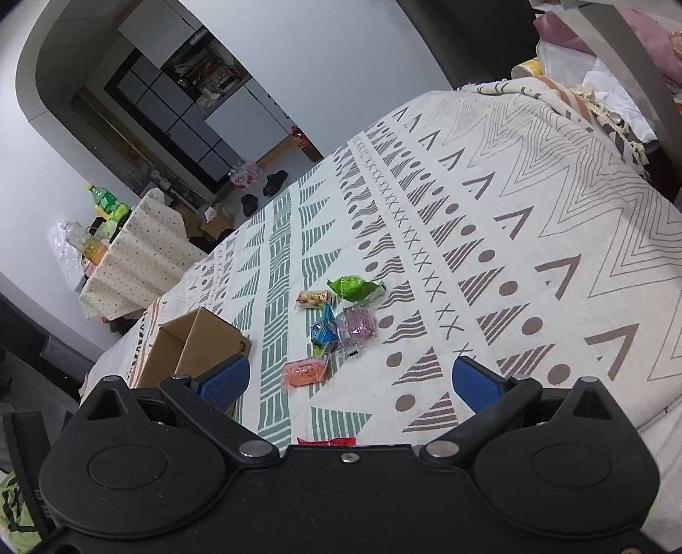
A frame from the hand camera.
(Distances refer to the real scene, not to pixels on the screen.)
**How far does the point at 403,250 sit from the point at 271,292? No need to be exact.**
237 millimetres

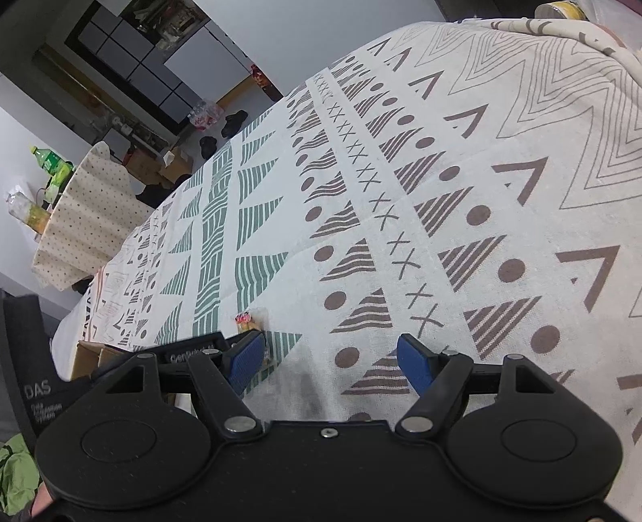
**How far does the point at 321,463 sit from the point at 264,81? No need to be exact.**
1917 millimetres

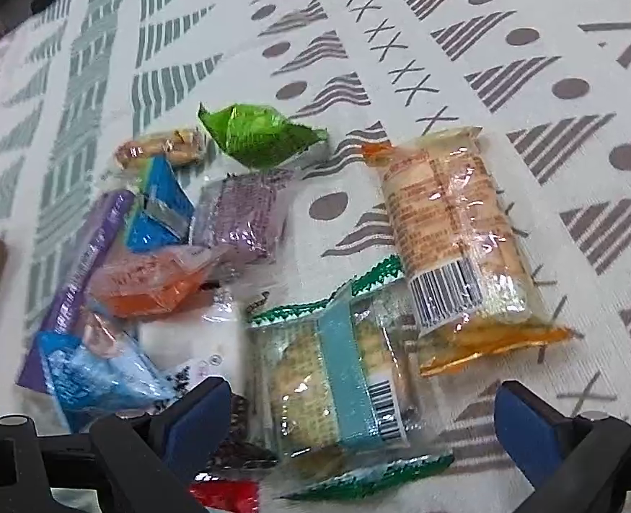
**How far does the point at 386,135 sit from the point at 409,417? No need to be exact.**
136 millimetres

